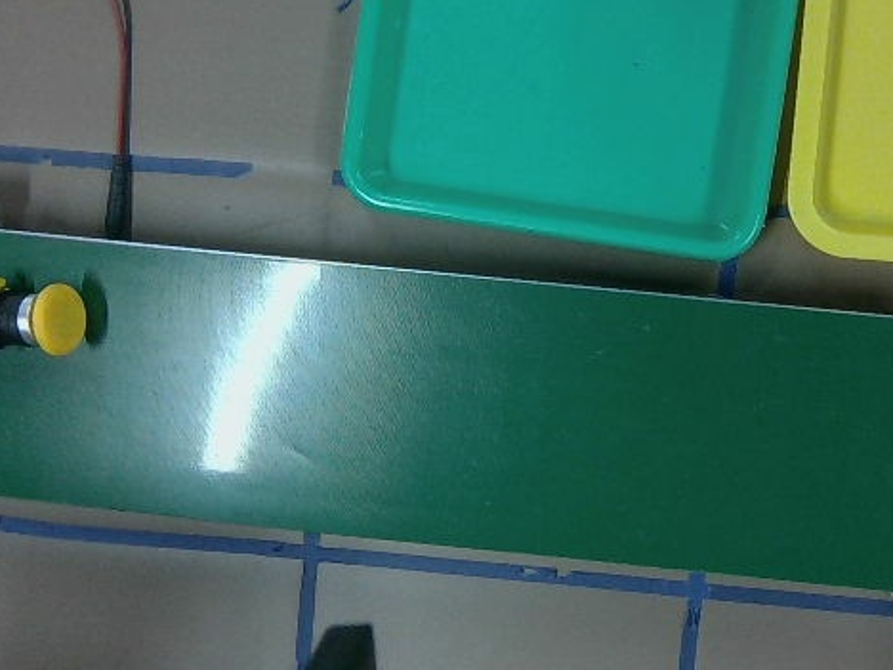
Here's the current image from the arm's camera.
Question: longest dimension the yellow button
Measure in mm.
Answer: 39

Question: How far away does the yellow button sit from the point where this was shot, in mm?
Answer: 479

